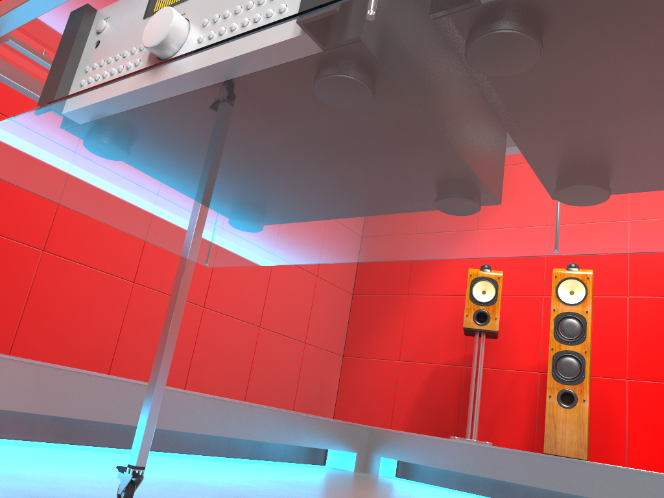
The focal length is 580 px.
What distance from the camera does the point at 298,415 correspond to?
2774 millimetres

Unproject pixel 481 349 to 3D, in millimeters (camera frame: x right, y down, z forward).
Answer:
(876, 587, 3370)

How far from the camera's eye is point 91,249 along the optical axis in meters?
2.79

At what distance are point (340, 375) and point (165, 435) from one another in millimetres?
2230

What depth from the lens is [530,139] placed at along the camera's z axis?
1.69ft

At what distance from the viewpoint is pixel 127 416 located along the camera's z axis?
79.2 inches

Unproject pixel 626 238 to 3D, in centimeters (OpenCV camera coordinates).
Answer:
(35, -1, 69)

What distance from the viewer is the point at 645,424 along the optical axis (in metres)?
3.22

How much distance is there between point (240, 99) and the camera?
20.9 inches

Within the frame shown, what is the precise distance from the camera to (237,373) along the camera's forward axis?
3558 mm

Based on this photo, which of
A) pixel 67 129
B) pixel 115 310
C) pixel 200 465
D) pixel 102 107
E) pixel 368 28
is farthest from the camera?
pixel 115 310

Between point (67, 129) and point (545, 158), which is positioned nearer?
point (545, 158)

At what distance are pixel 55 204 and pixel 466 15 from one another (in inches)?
105

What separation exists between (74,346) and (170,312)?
5.86ft

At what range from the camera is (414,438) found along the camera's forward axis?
3114mm

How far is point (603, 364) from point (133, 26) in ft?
11.4

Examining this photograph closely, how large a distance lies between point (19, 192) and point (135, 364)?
3.34 feet

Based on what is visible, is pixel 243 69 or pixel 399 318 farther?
pixel 399 318

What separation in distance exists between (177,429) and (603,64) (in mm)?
2106

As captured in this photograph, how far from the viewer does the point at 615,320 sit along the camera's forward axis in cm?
348

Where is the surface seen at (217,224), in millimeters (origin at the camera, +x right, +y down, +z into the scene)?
(-179, -39, 898)

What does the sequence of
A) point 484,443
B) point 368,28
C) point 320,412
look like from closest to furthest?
point 368,28
point 484,443
point 320,412

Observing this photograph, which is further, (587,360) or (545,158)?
(587,360)
